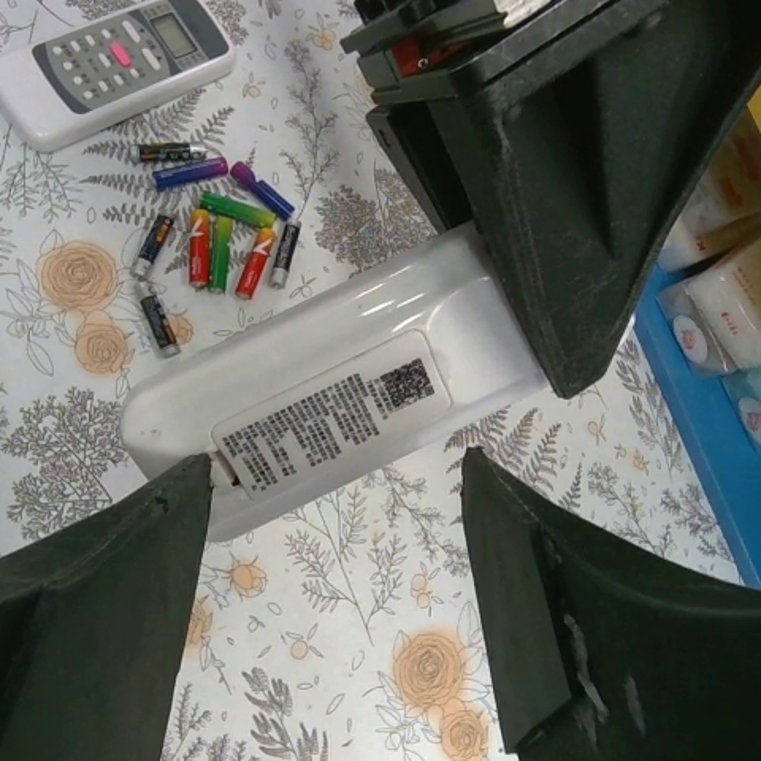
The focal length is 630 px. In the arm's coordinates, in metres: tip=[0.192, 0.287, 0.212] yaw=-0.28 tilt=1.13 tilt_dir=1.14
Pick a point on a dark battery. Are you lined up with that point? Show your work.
Dark battery: pixel (162, 225)
Where the gripper would land if it went straight down: (329, 469)
Offset right in the image ≈ -0.043 m
Offset up in the image ≈ 0.150 m
Image right, in the arm's axes = (cos(yaw), sin(yaw)) = (cos(-0.28), sin(-0.28)) = (0.961, -0.276)
Image up, in the arm's axes = (-sin(yaw), cos(yaw)) = (0.276, 0.961)
Move = offset right · image right + offset up · image up = -0.043 · (0.961, -0.276) + 0.150 · (0.276, 0.961) = (0.000, 0.156) m
Target = tip + move = (0.192, 0.287) + (0.000, 0.156) = (0.192, 0.443) m
Distance to move = √(0.000² + 0.156²) = 0.156 m
Lined up (within 0.02 m)? 0.156 ≥ 0.02, so no
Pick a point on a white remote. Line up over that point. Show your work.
White remote: pixel (64, 87)
Where the gripper would land if it went straight down: (329, 469)
Offset right in the image ≈ -0.099 m
Offset up in the image ≈ 0.217 m
Image right, in the arm's axes = (cos(yaw), sin(yaw)) = (cos(-0.28), sin(-0.28)) = (0.961, -0.276)
Image up, in the arm's axes = (-sin(yaw), cos(yaw)) = (0.276, 0.961)
Move = offset right · image right + offset up · image up = -0.099 · (0.961, -0.276) + 0.217 · (0.276, 0.961) = (-0.035, 0.236) m
Target = tip + move = (0.192, 0.287) + (-0.035, 0.236) = (0.157, 0.523) m
Distance to move = √((-0.035)² + 0.236²) = 0.239 m
Already lined up (within 0.02 m)? 0.239 ≥ 0.02, so no
